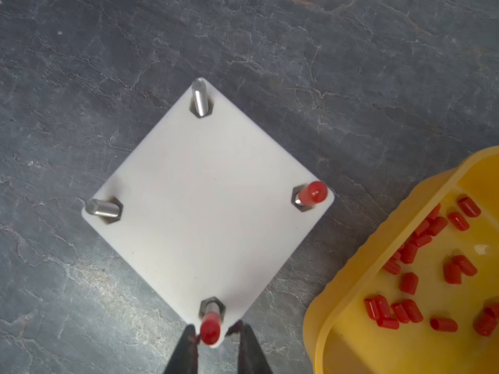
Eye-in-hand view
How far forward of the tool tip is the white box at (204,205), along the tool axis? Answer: Close to 6.0 centimeters.
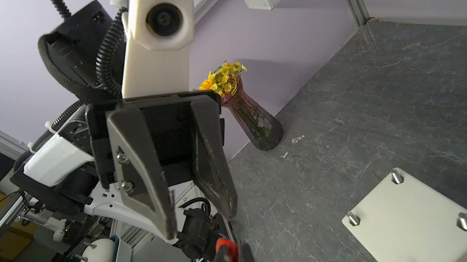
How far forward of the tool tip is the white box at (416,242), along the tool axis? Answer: Close to 12.3 centimeters.
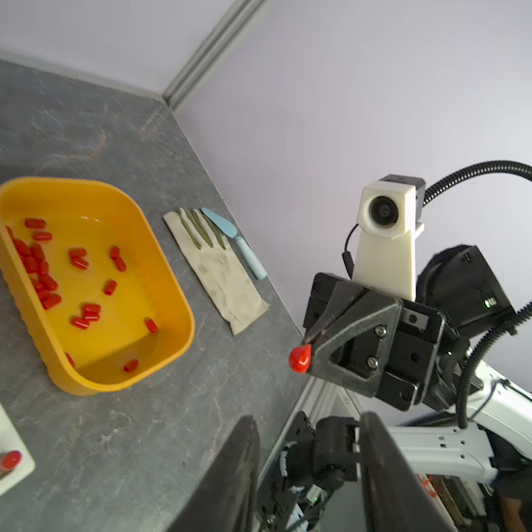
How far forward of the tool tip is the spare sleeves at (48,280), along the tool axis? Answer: Close to 24.2 centimeters.
